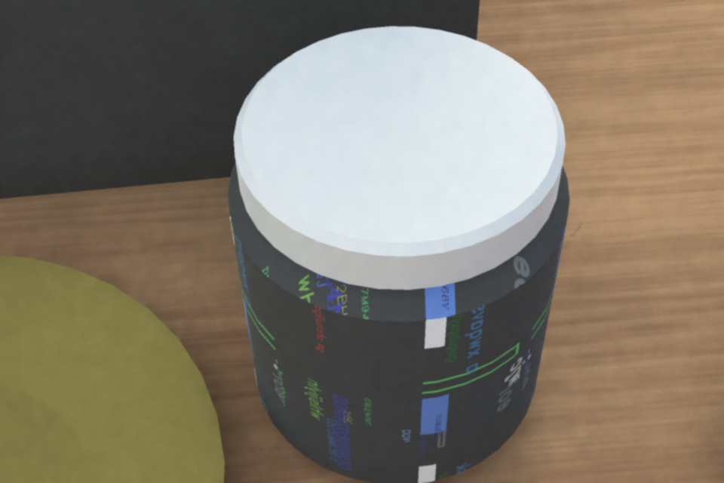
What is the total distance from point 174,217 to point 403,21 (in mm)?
101

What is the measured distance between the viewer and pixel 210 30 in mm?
324

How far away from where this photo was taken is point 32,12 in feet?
1.024

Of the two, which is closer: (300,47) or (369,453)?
(369,453)

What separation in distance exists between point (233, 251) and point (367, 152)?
0.400 ft

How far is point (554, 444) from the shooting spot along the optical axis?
301mm

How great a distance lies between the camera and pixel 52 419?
30.4 centimetres

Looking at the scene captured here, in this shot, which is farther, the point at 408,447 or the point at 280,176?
the point at 408,447

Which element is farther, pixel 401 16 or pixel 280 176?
pixel 401 16

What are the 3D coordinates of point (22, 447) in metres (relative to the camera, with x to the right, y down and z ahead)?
(-0.095, 0.057, 0.298)

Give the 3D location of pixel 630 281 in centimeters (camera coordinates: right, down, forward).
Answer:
(8.5, 1.3, 33.8)

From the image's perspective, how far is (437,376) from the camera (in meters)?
0.249

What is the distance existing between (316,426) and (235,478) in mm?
35

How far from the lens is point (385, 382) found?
0.820 ft

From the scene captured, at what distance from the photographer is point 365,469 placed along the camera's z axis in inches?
11.11

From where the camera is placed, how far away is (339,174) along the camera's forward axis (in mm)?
233

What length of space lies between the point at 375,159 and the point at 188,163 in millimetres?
143
